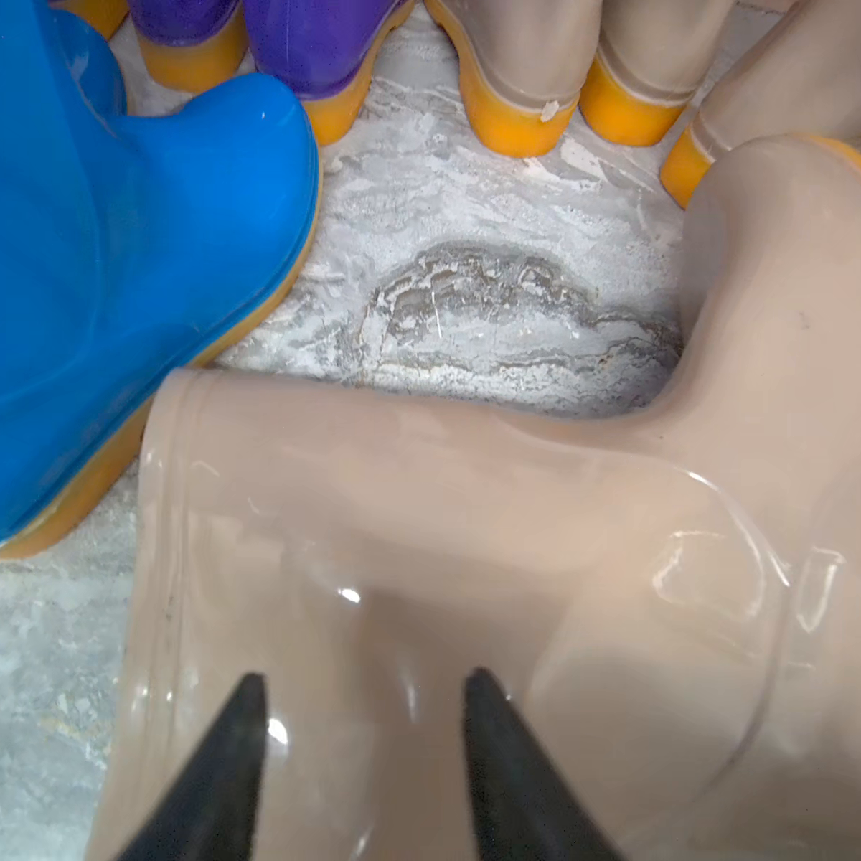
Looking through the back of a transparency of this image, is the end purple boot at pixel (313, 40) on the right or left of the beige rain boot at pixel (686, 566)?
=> right
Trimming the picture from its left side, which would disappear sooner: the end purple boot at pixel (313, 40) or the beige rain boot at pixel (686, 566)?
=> the end purple boot
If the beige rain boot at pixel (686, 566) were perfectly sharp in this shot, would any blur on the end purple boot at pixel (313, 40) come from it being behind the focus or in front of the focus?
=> behind the focus
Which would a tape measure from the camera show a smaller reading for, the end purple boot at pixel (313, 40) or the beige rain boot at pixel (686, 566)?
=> the beige rain boot
